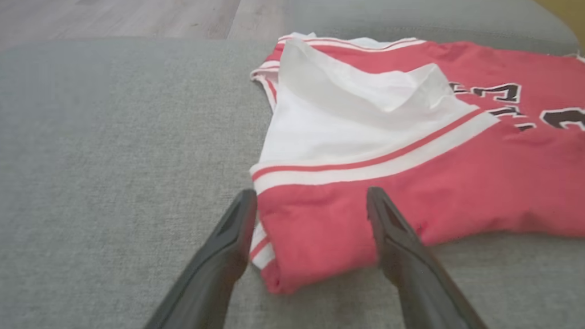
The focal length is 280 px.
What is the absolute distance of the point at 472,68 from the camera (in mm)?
251

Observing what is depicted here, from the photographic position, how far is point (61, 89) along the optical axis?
212 millimetres

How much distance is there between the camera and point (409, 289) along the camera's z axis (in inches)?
2.65

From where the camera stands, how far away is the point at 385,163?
0.479 feet

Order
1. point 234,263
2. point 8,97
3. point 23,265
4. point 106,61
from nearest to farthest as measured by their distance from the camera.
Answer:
point 234,263 → point 23,265 → point 8,97 → point 106,61

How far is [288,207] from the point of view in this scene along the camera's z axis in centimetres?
12.1

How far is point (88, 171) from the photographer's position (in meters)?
0.15

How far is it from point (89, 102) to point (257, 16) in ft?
4.22

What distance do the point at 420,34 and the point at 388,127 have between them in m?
0.40

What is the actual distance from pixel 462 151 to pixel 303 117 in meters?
0.09

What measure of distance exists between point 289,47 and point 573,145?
0.635 ft

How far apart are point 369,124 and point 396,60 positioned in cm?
12.2

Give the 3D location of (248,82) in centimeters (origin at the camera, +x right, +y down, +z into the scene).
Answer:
(-3.4, -6.4, 22.1)

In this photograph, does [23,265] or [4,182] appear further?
[4,182]

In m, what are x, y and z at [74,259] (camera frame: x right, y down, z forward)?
(-0.093, 0.041, 0.120)

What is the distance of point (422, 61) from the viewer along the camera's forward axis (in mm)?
252

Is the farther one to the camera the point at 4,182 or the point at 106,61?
the point at 106,61

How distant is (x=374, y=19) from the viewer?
0.47 m

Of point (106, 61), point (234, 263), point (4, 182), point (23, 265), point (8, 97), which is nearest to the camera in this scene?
point (234, 263)

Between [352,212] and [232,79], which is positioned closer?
[352,212]

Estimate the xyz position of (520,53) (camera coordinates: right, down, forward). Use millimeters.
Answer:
(251, -123, 286)

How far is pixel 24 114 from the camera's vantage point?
0.623ft

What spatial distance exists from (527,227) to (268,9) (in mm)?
1503
